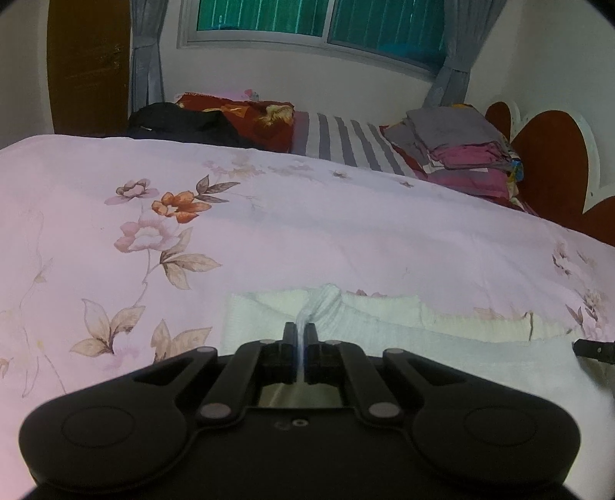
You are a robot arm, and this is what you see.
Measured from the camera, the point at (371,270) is 243 mm away.
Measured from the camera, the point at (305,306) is 190 mm away.
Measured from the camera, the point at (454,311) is 224 mm away.
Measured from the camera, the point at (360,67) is 1419 mm away.
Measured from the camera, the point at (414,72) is 1421 mm away.
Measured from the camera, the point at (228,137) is 886 mm away.
